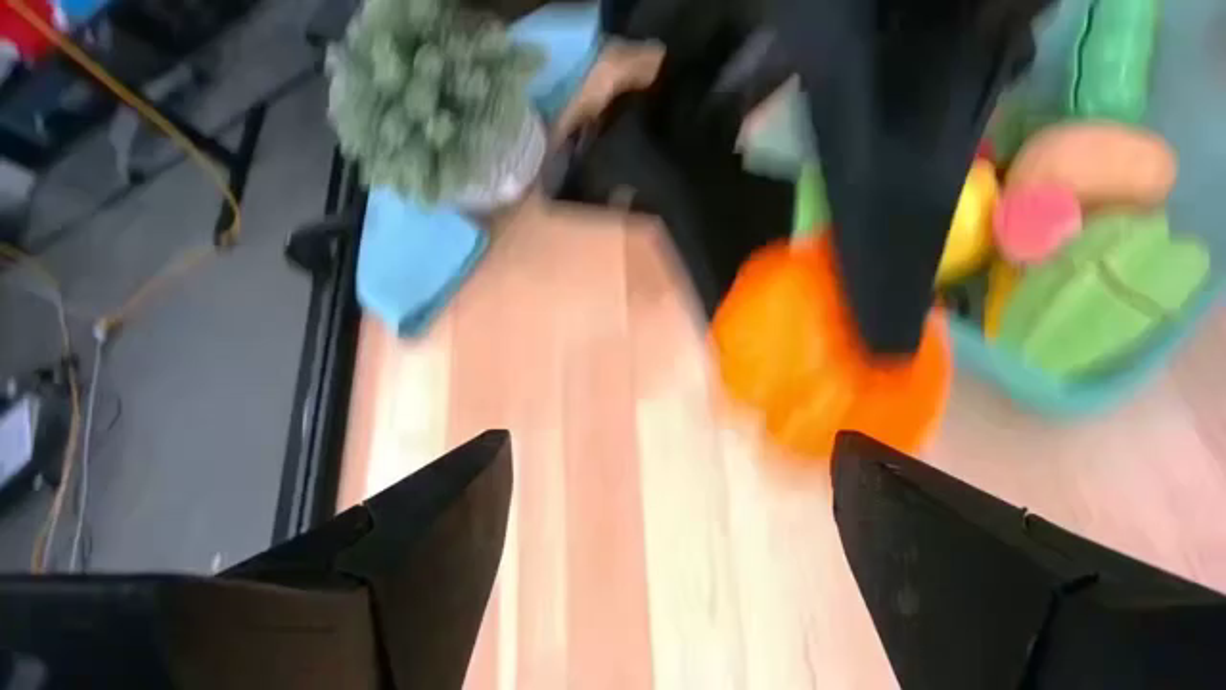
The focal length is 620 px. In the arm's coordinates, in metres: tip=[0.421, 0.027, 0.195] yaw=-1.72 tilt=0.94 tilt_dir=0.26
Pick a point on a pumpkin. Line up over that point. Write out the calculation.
Pumpkin: pixel (824, 355)
Going straight down, the gripper lands at: (868, 585)
Offset right in the image ≈ 0.027 m (measured parallel to the ground, though from here the point appears left of the landing spot)
Offset up in the image ≈ 0.017 m
Image right, in the arm's axes = (cos(yaw), sin(yaw)) = (cos(-1.72), sin(-1.72)) = (-0.149, -0.989)
Image up, in the arm's axes = (-sin(yaw), cos(yaw)) = (0.989, -0.149)
Move = offset right × image right + offset up × image up = 0.027 × (-0.149, -0.989) + 0.017 × (0.989, -0.149) = (0.013, -0.029) m
Target = tip + move = (0.421, 0.027) + (0.013, -0.029) = (0.434, -0.002) m
Distance to move = √(0.013² + (-0.029)²) = 0.032 m
Already lined up (within 0.02 m)? 0.032 ≥ 0.02, so no
